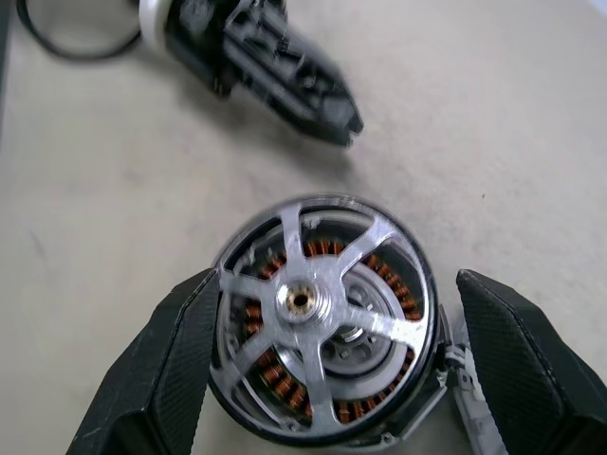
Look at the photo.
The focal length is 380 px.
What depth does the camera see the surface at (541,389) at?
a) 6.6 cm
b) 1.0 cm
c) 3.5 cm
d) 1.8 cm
a
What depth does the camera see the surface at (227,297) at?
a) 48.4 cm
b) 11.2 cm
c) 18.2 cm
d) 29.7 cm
b
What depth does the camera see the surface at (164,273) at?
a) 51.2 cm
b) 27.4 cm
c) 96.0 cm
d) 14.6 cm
d
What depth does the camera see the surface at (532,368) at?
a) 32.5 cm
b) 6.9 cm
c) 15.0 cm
b
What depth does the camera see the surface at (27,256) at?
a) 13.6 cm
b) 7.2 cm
a
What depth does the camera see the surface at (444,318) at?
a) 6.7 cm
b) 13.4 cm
b
